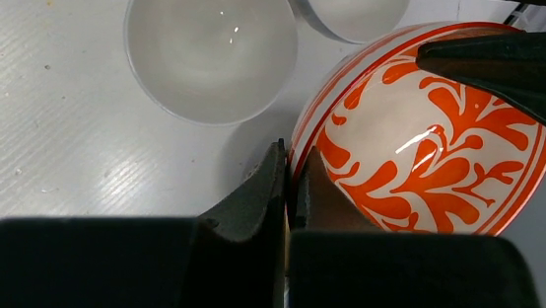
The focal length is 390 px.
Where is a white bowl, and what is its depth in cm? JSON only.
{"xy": [211, 36], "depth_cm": 31.4}
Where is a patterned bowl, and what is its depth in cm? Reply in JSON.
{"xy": [430, 154], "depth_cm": 18.9}
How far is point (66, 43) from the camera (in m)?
0.27
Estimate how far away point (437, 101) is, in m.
0.18
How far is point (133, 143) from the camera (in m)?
0.30
